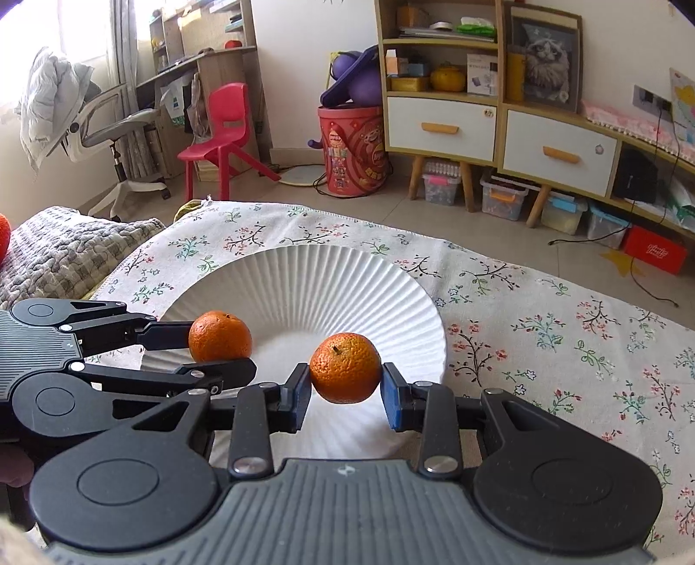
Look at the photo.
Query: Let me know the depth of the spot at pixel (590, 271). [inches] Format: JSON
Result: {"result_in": 31.2}
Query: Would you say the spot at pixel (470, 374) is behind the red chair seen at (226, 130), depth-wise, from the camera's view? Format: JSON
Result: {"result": false}
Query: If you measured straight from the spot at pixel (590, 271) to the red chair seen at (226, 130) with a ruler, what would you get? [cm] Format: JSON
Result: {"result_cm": 155.3}
